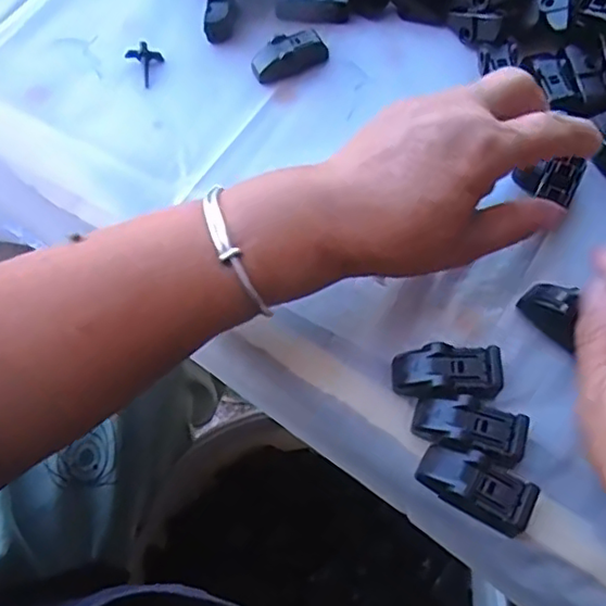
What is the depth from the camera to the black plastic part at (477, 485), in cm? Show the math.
Edges: (423, 456), (531, 516)
Real size across the line of sight ≈ 5.5 cm
Size in the image = sqrt((531 - 423)^2 + (516 - 456)^2) = 124 px
Focal length ≈ 630 px
Distance = focal length * real size / size in the image = 630 * 5.5 / 124 = 27.9 cm
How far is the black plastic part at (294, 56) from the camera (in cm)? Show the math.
Edges: (251, 68), (324, 42)
Real size across the line of sight ≈ 4.7 cm
Size in the image = sqrt((324 - 251)^2 + (68 - 42)^2) = 77 px
Distance = focal length * real size / size in the image = 630 * 4.7 / 77 = 38.5 cm
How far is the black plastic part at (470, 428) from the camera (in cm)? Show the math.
Edges: (415, 408), (526, 445)
Real size across the line of sight ≈ 5.4 cm
Size in the image = sqrt((526 - 415)^2 + (445 - 408)^2) = 117 px
Distance = focal length * real size / size in the image = 630 * 5.4 / 117 = 29.1 cm
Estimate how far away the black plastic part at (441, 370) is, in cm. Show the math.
Edges: (391, 371), (503, 372)
Real size across the line of sight ≈ 5.4 cm
Size in the image = sqrt((503 - 391)^2 + (372 - 371)^2) = 112 px
Distance = focal length * real size / size in the image = 630 * 5.4 / 112 = 30.4 cm
